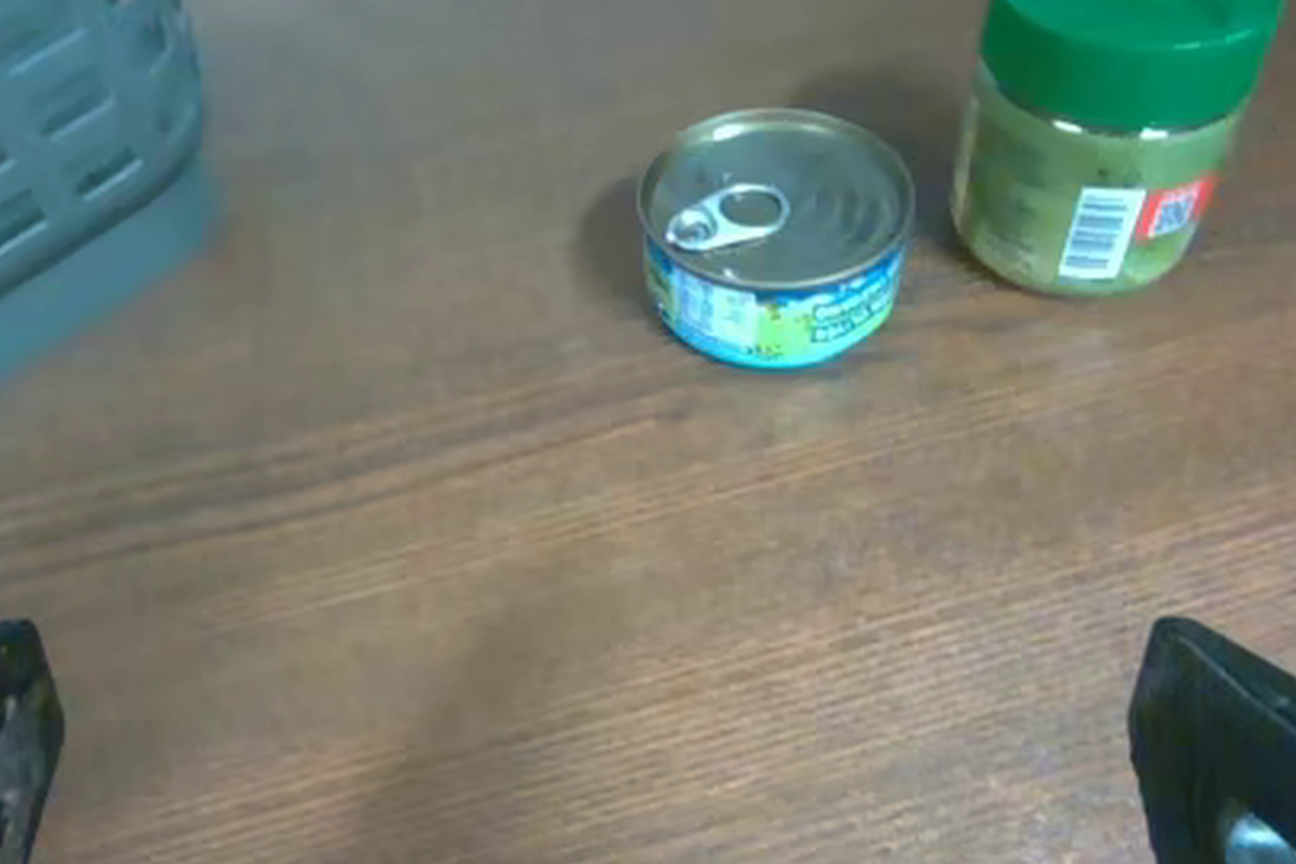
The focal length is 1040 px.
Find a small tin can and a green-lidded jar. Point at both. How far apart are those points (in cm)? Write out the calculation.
Small tin can: at (779, 238), depth: about 27.8 cm
Green-lidded jar: at (1121, 104), depth: about 24.6 cm
Gap in the image plane: about 8.2 cm
Depth gap = 27.8 - 24.6 = 3.2 cm
Distance = sqrt(gap in the image plane^2 + depth gap^2) = sqrt(8.2^2 + 3.2^2) = 8.8 cm
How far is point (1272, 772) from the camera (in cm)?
7.0
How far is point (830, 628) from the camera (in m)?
0.23
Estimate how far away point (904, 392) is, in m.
0.28
